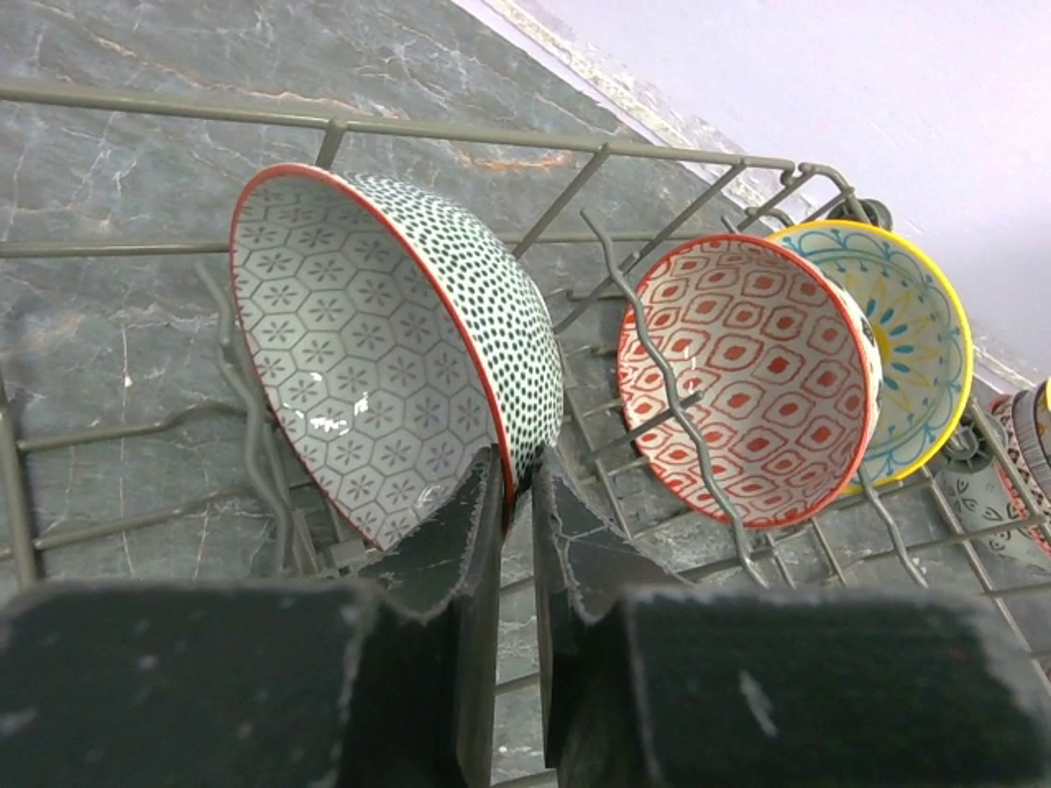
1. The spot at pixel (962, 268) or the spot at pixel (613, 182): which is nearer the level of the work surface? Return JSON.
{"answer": "spot at pixel (613, 182)"}
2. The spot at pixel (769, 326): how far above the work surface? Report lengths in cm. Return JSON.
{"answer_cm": 6.5}
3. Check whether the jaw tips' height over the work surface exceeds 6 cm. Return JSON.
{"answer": true}
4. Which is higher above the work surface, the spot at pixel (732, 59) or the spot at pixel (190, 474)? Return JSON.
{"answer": "spot at pixel (732, 59)"}
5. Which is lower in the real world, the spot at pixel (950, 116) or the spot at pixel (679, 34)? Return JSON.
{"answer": "spot at pixel (679, 34)"}
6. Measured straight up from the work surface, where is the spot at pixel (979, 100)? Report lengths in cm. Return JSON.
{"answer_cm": 13.2}
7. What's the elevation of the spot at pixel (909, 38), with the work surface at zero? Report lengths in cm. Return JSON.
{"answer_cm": 13.0}
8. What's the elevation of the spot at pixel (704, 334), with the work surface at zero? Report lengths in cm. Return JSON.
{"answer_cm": 3.9}
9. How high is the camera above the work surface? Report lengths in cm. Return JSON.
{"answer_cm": 22.0}
